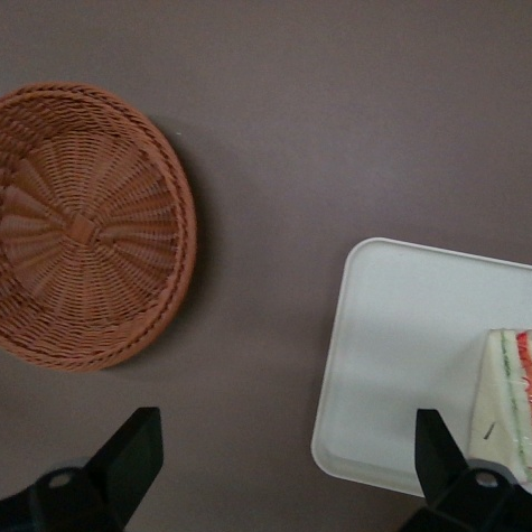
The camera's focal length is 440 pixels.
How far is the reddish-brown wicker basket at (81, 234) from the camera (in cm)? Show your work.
True size ≈ 28.5 cm
Edge pixels: (79, 84), (79, 370)
Apparent size = 370 - 84 = 286 px
Distance = focal length × true size / apparent size = 440 × 28.5 / 286 = 43.8 cm
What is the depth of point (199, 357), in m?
0.491
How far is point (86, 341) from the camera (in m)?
0.475
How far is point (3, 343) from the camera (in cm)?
46.2
